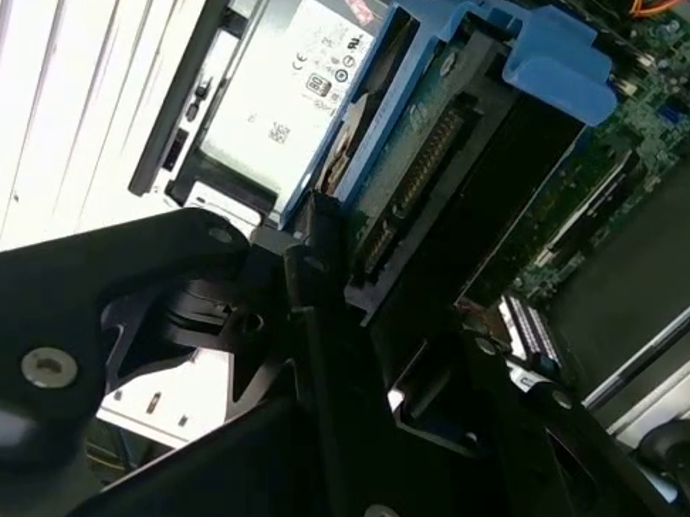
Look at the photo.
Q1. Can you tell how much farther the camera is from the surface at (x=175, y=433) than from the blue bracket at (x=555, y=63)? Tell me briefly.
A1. 56.7 cm.

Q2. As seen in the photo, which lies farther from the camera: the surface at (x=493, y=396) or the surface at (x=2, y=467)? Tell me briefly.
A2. The farther one is the surface at (x=493, y=396).

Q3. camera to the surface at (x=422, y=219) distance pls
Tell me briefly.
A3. Approximately 11.5 cm.

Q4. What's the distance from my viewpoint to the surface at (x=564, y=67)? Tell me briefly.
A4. That's 9.6 cm.

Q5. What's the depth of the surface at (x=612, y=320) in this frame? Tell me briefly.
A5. Roughly 42.3 cm from the viewpoint.

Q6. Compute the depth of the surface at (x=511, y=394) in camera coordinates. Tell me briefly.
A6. The camera is 10.2 cm from the surface at (x=511, y=394).

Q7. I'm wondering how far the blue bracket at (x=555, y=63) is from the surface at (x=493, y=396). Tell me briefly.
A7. ~5.8 cm

